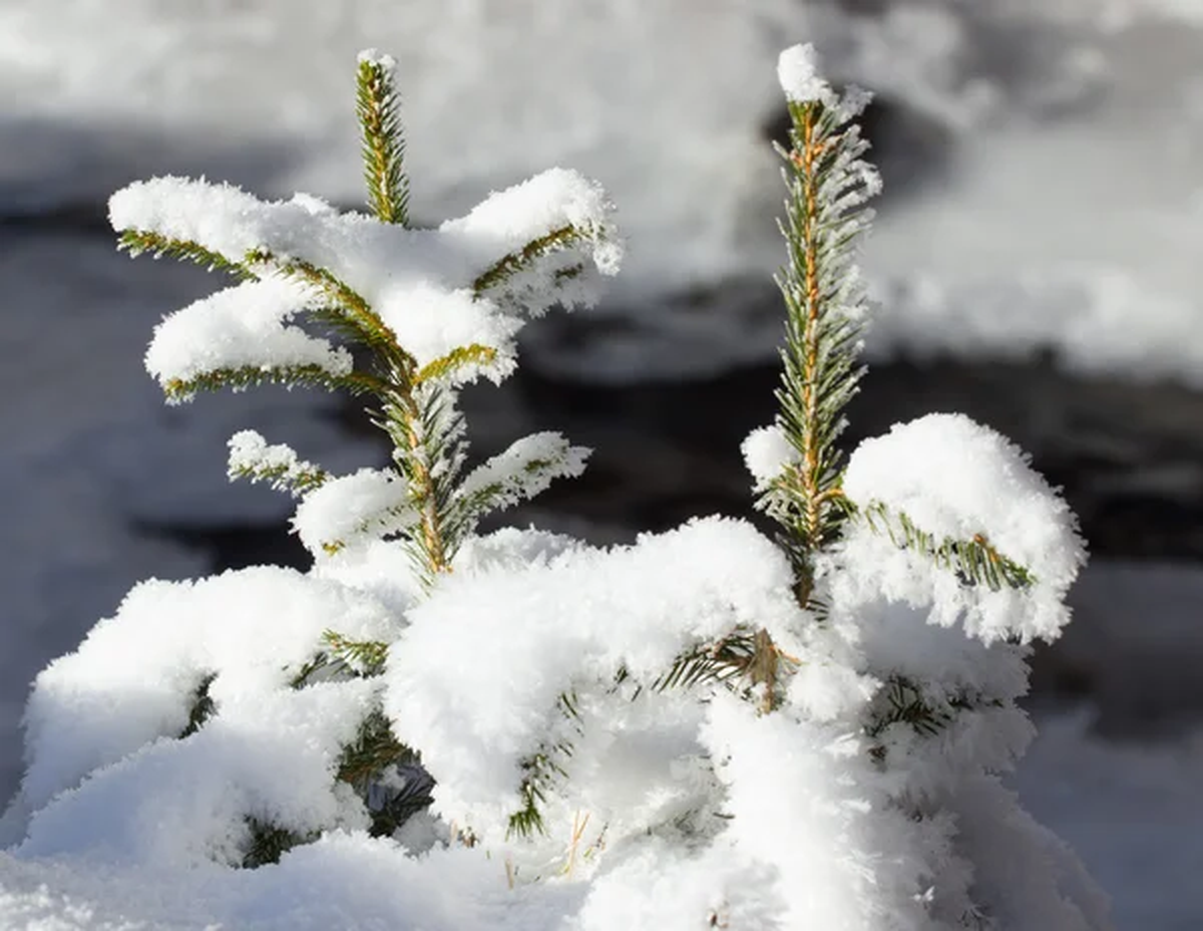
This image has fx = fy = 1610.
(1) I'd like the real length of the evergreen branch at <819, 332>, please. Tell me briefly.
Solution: The longest measurement of the evergreen branch at <819, 332> is around 150 millimeters.
